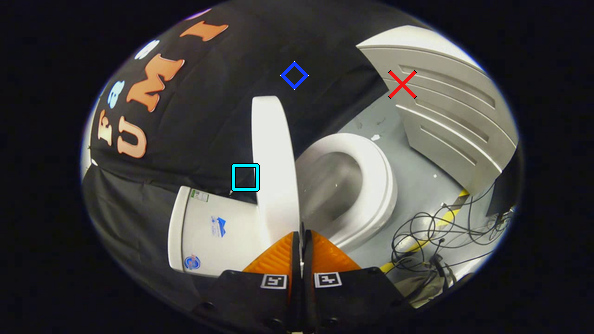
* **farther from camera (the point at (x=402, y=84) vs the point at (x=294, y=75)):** the point at (x=294, y=75)
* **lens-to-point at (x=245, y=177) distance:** 114.5cm
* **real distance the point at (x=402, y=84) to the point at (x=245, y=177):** 117.2cm
